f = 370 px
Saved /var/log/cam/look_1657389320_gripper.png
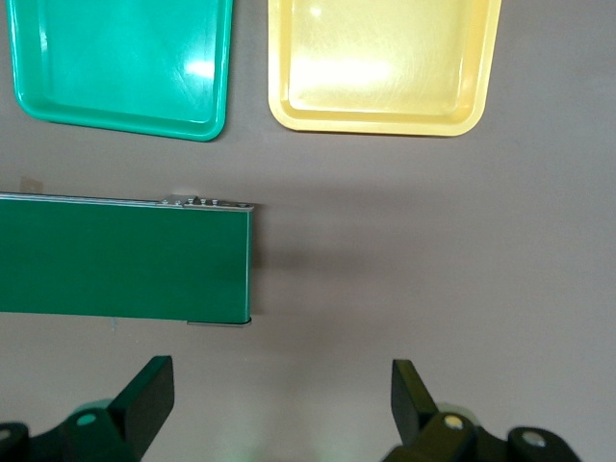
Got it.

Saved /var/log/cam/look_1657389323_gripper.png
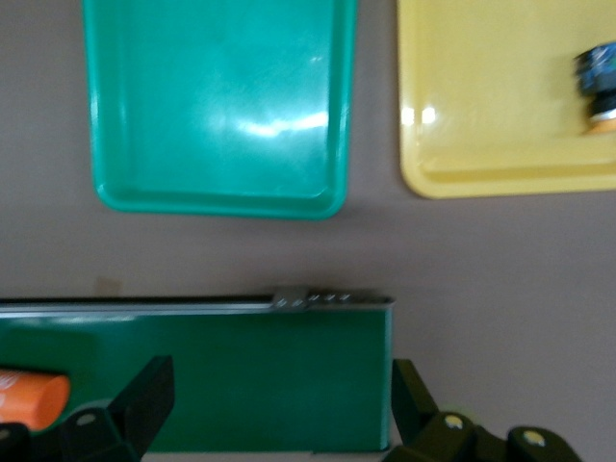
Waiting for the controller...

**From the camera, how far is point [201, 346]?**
351 mm.

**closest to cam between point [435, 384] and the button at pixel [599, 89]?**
The button at pixel [599, 89].

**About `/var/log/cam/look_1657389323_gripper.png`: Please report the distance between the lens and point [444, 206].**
391 mm.

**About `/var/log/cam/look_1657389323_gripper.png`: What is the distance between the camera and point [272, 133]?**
380 mm.

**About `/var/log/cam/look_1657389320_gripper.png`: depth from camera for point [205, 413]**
610 mm.

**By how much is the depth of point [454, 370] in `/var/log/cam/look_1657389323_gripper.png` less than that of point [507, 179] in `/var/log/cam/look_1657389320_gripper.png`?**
83 mm.

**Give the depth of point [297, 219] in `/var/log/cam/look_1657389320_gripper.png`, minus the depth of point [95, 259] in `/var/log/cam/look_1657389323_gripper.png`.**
109 mm.

